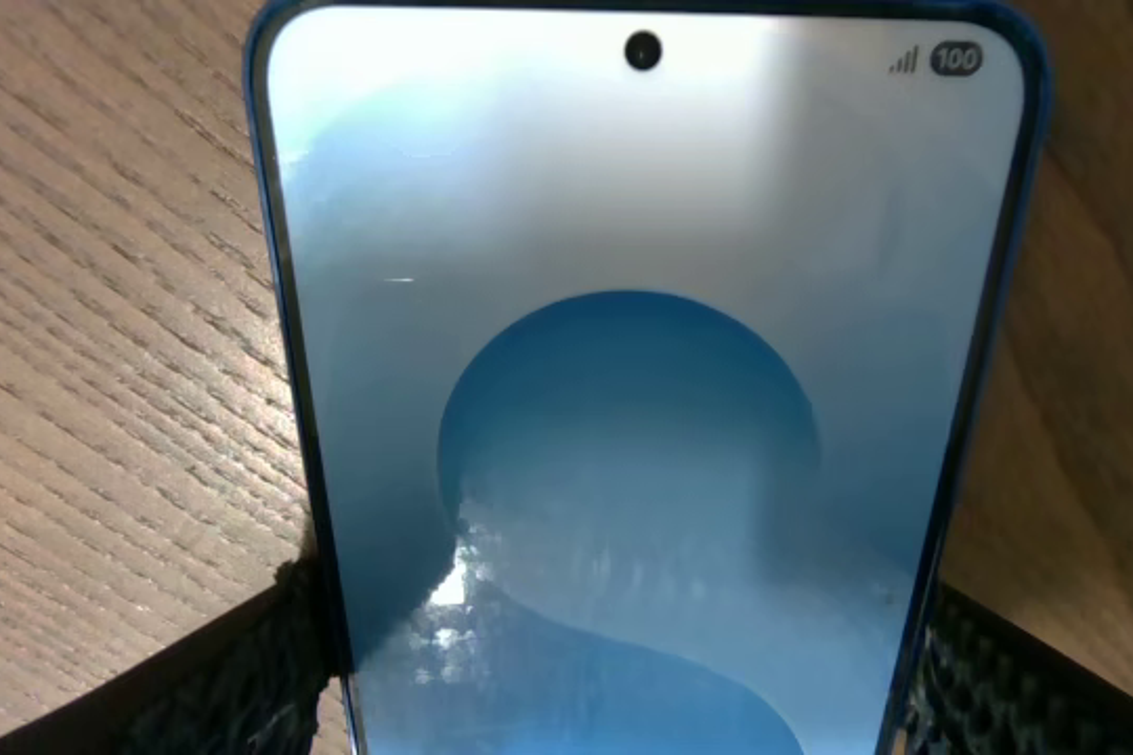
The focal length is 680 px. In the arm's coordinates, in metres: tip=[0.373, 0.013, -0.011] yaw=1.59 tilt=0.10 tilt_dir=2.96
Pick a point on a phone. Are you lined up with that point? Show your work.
Phone: pixel (645, 217)
Where the gripper would land: (608, 619)
Offset right in the image ≈ 0.003 m
Offset up in the image ≈ 0.056 m
Image right, in the arm's axes = (cos(yaw), sin(yaw)) = (cos(1.59), sin(1.59)) = (-0.019, 1.000)
Image up, in the arm's axes = (-sin(yaw), cos(yaw)) = (-1.000, -0.019)
Move = offset right × image right + offset up × image up = 0.003 × (-0.019, 1.000) + 0.056 × (-1.000, -0.019) = (-0.056, 0.002) m
Goal = tip + move = (0.373, 0.013) + (-0.056, 0.002) = (0.317, 0.015) m
Length of the move = √((-0.056)² + 0.002²) = 0.056 m
Lined up (within 0.02 m)? 0.056 ≥ 0.02, so no
